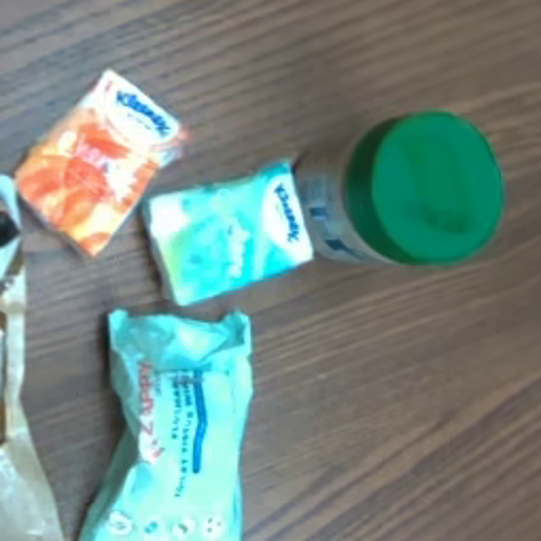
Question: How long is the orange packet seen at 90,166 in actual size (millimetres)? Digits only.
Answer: 73

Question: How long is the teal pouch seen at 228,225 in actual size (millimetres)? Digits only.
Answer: 74

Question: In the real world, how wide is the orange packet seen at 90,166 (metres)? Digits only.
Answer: 0.050

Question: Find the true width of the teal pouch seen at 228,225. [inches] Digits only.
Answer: 1.9

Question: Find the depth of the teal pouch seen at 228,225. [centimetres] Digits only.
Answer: 32.1

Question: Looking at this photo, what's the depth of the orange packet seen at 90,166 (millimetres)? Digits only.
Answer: 308

